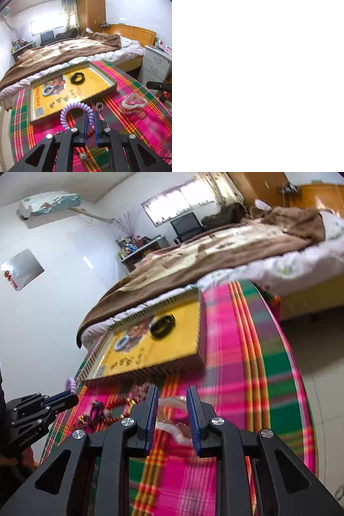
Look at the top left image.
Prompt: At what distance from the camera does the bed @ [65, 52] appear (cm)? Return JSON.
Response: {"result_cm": 82.7}

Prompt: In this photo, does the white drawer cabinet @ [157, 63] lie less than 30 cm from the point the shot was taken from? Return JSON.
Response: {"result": false}

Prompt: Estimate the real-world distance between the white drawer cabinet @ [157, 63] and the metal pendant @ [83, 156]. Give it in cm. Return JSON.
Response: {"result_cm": 107.8}

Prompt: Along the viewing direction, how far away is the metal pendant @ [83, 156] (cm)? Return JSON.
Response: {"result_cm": 12.9}

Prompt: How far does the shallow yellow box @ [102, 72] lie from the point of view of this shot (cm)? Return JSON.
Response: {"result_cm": 34.0}

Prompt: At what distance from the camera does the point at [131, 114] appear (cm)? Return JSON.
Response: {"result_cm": 20.9}

